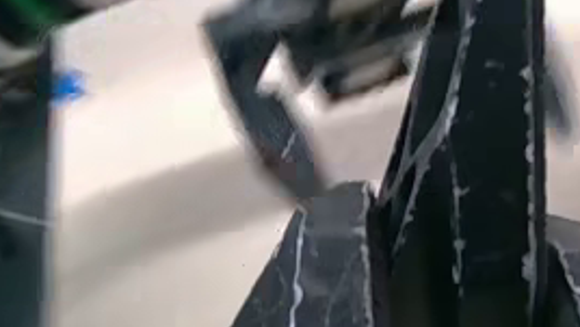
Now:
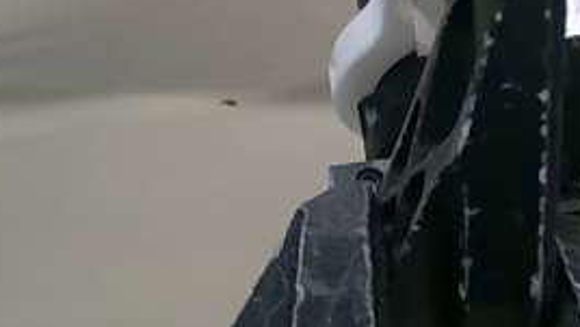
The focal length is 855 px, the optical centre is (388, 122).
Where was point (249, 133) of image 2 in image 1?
out of view
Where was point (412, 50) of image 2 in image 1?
hidden
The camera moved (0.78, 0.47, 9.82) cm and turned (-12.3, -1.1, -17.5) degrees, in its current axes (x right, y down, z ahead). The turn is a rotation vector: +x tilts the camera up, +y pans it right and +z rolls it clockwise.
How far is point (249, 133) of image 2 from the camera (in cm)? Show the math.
In image 1: out of view, so can't triangulate
Depth ≈ 24.4 cm
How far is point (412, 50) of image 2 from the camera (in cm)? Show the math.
In image 1: hidden, so can't triangulate
Depth ≈ 15.8 cm
